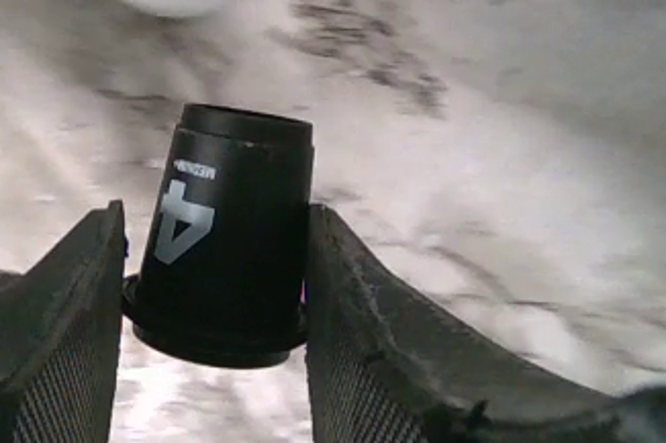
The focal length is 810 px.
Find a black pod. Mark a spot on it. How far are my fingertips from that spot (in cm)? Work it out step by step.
Where the fingertips would meet: at (196, 232), depth ≈ 14.9 cm
Black pod: at (211, 299), depth ≈ 13.3 cm
Forward = object depth - fingertip depth = 13.3 - 14.9 = -1.6 cm
Right of the fingertips ≈ 0.3 cm
Down from the fingertips ≈ 0.9 cm
Distance = √(forward² + right² + down²) = √((-1.6)² + 0.3² + 0.9²) = 1.9 cm
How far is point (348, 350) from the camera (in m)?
0.095
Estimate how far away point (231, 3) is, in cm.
31.6
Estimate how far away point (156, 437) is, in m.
0.292
